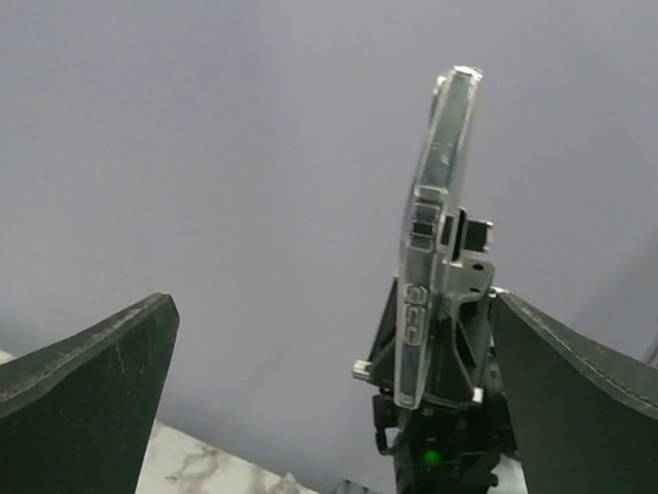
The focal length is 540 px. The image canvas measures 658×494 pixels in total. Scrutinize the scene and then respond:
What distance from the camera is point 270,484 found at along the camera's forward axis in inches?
30.52

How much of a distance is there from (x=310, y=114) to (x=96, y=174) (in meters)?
0.307

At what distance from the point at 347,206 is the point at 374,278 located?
105 millimetres

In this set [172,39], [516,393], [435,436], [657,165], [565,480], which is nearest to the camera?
[565,480]

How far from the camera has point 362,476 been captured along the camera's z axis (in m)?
0.828

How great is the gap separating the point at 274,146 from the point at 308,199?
80mm

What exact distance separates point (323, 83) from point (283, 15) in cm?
9.3

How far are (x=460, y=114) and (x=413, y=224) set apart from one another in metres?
0.039

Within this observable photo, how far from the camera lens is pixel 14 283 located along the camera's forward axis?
0.813 meters

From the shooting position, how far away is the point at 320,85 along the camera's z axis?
673mm

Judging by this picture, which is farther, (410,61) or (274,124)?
(274,124)

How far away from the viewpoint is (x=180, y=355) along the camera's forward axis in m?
0.805

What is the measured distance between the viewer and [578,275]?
0.685 metres

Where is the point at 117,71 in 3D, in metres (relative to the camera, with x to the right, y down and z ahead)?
(-0.272, -0.226, 0.706)

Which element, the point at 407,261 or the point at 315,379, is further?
the point at 315,379

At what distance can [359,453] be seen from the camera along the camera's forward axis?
815 millimetres

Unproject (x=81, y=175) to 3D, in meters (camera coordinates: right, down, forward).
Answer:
(-0.337, -0.097, 0.752)

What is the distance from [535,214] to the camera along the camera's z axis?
2.203ft

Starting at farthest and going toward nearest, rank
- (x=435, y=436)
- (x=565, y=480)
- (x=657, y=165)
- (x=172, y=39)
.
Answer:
(x=172, y=39), (x=657, y=165), (x=435, y=436), (x=565, y=480)

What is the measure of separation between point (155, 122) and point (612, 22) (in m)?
0.573

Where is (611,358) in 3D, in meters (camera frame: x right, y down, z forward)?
(0.050, 0.020, 0.093)

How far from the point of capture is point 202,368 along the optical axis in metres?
0.806

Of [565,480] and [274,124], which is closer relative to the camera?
[565,480]
